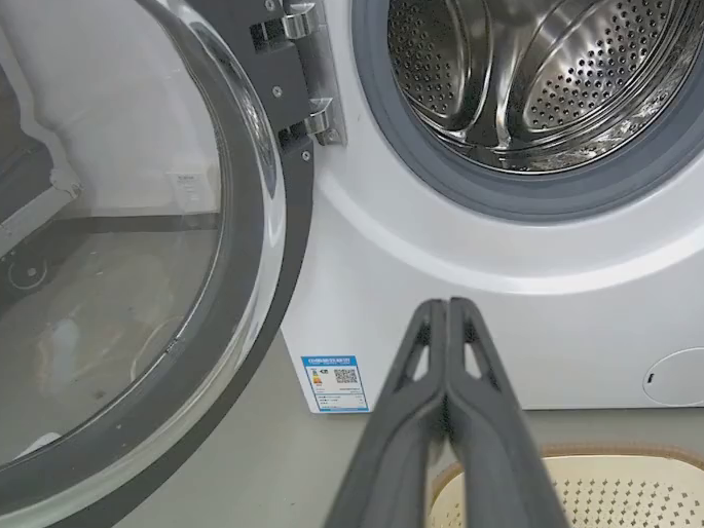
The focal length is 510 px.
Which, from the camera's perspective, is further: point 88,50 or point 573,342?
point 573,342

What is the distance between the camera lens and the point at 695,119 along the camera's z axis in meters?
0.40

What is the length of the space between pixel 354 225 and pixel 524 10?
454 mm

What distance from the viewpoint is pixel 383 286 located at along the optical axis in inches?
21.47

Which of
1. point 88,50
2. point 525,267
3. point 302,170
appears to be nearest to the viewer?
point 88,50

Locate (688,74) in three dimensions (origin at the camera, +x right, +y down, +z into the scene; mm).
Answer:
(302, -176, 410)

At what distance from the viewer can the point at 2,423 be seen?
0.31m

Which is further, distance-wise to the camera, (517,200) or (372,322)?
(372,322)

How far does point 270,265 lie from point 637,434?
0.54 metres

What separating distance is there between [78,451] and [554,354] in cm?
46.1

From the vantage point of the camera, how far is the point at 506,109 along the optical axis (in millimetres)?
791

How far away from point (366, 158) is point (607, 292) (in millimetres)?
286

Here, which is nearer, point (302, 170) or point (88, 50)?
point (88, 50)

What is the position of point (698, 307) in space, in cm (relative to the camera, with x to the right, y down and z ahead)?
(37.4, 4.7, 48.3)

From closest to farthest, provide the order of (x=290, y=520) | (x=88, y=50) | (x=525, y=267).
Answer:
(x=88, y=50), (x=525, y=267), (x=290, y=520)

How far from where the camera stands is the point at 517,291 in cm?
51.8

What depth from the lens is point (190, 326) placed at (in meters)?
0.38

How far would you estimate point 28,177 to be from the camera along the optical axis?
0.30 m

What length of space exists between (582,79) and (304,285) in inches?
20.87

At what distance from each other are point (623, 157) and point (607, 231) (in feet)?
0.25

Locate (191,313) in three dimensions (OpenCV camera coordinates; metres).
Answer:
(-0.112, 0.036, 0.385)

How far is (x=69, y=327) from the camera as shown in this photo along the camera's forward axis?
33.3cm

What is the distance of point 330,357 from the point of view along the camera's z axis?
0.63 meters
